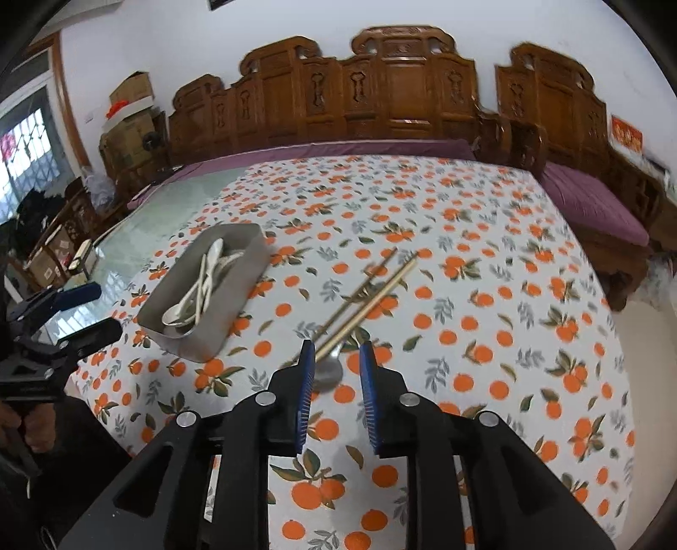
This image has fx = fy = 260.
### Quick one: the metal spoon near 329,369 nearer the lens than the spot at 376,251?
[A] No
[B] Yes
B

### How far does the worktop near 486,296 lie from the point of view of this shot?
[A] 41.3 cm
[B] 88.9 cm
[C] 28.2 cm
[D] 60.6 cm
C

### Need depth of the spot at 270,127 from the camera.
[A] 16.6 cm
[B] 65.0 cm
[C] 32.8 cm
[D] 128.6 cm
D

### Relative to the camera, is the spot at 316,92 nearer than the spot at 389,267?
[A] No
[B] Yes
A

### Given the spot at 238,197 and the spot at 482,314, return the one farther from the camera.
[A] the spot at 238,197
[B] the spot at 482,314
A

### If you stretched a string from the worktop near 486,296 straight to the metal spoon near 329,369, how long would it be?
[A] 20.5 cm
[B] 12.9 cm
A

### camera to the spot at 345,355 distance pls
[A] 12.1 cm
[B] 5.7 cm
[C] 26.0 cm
C

